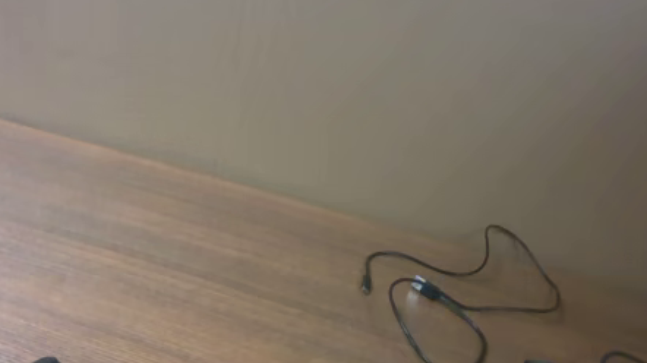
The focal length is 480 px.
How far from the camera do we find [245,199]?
61.0 centimetres

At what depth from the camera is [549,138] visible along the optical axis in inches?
23.36

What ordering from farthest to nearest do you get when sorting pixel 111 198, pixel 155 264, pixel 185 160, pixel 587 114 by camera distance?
pixel 185 160
pixel 587 114
pixel 111 198
pixel 155 264

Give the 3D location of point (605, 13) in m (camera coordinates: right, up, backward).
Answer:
(0.307, 0.183, -0.543)

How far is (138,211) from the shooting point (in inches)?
20.52

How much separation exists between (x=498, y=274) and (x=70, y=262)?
472 millimetres

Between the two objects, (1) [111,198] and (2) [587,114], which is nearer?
(1) [111,198]

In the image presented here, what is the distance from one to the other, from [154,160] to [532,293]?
20.47 inches

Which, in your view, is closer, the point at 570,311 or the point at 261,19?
the point at 570,311

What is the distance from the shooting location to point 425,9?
56.5 cm

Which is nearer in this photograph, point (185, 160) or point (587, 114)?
point (587, 114)

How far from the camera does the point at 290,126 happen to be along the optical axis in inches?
24.91

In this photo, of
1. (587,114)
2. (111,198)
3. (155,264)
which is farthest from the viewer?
(587,114)

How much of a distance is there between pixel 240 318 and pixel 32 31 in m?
0.516

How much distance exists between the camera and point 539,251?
0.643m

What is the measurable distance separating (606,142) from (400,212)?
0.852 ft

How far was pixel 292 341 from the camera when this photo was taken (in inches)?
15.07

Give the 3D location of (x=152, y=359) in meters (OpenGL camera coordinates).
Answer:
(-0.123, -0.128, -0.329)

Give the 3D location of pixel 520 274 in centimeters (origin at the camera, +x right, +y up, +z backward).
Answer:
(24.4, -11.6, -59.5)

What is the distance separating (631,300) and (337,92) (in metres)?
0.450

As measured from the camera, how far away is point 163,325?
1.192 feet

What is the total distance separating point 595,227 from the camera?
622mm

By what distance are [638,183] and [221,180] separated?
0.529m
